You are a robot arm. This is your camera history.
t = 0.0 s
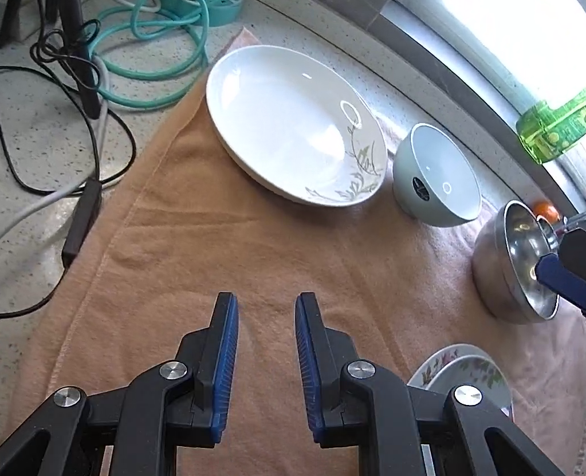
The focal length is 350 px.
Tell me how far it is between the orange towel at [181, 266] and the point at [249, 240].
2.2 inches

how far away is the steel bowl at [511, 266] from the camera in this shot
11.9 inches

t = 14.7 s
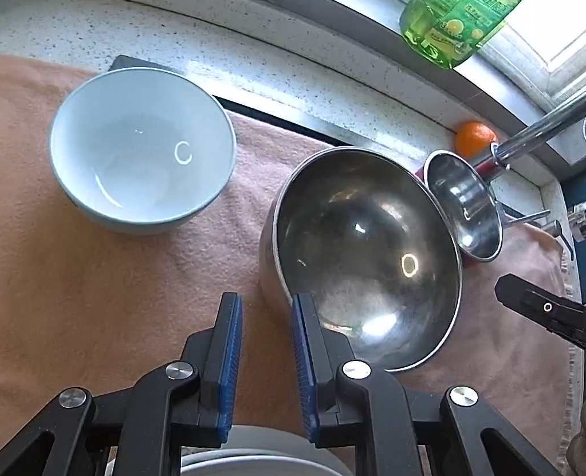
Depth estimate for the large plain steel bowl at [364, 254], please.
9.7 inches

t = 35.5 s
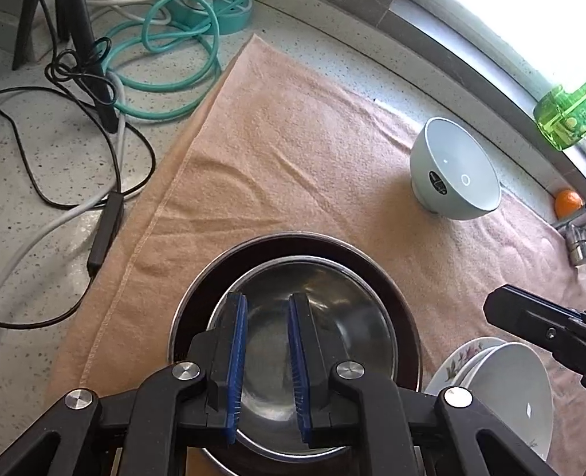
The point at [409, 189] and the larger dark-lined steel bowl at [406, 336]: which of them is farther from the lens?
the point at [409, 189]

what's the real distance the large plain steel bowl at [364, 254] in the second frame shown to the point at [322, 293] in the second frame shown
1.8 inches

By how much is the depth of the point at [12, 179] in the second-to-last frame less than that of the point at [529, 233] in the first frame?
7.7 inches

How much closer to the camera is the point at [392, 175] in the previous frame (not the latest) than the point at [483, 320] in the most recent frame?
3.2 inches

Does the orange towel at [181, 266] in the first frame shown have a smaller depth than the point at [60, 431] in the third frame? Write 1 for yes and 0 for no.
0

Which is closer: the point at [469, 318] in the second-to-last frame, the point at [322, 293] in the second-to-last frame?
the point at [322, 293] in the second-to-last frame

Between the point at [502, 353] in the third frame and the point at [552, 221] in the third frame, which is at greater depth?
the point at [552, 221] in the third frame

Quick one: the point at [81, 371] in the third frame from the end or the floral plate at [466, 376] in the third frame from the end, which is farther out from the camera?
the floral plate at [466, 376] in the third frame from the end

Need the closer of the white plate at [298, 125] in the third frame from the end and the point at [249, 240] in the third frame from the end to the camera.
the point at [249, 240] in the third frame from the end

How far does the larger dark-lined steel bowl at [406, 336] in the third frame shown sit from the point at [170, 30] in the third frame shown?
16.1 inches

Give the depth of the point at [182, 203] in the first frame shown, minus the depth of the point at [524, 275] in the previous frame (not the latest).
-5.9 inches

